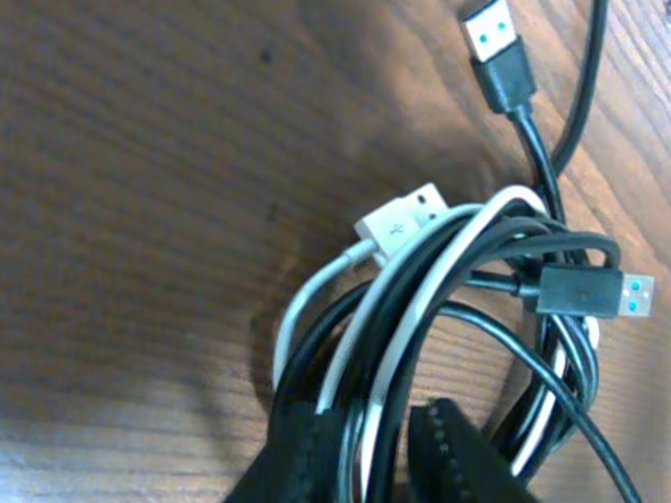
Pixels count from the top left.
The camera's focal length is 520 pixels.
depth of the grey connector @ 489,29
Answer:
approximately 14.0 centimeters
